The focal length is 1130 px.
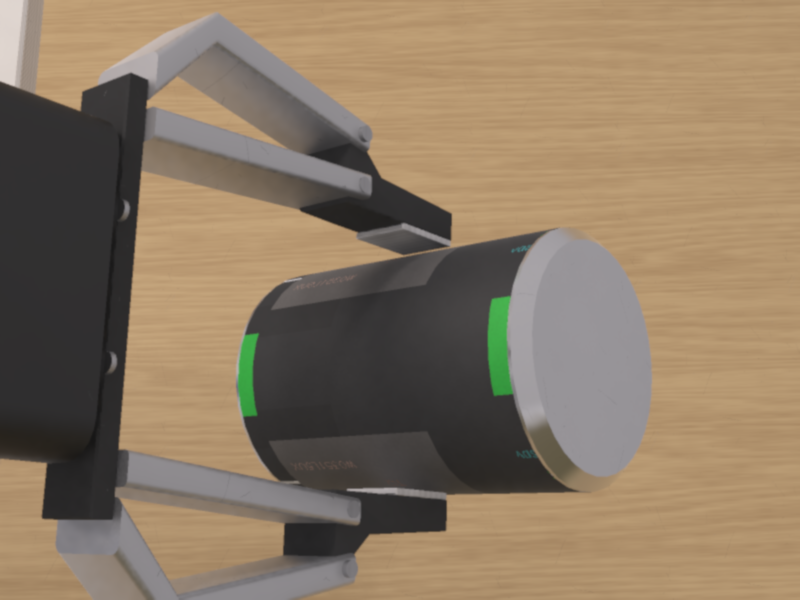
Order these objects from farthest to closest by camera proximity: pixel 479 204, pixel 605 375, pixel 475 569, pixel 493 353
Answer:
pixel 479 204, pixel 475 569, pixel 605 375, pixel 493 353

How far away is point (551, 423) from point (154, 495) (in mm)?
102

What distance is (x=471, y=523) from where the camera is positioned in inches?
52.54

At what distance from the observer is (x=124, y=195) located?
0.826 feet

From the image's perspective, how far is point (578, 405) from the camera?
0.30m

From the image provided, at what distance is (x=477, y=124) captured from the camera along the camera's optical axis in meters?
1.52

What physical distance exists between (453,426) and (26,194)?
12.9cm

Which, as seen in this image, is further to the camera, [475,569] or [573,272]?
[475,569]

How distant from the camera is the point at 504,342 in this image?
0.29 m

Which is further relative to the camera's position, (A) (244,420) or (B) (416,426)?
(A) (244,420)

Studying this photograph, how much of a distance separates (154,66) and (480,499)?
3.713 feet

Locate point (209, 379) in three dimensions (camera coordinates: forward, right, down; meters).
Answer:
(1.397, -0.235, 0.098)

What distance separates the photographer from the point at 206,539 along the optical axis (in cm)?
132.8

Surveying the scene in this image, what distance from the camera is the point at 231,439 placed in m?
1.37

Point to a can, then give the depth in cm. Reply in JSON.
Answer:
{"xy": [451, 371], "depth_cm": 30.0}

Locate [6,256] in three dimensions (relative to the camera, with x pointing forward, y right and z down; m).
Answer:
(0.223, -0.077, -0.009)

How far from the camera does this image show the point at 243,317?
56.14 inches

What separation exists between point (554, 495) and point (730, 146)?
0.53 metres
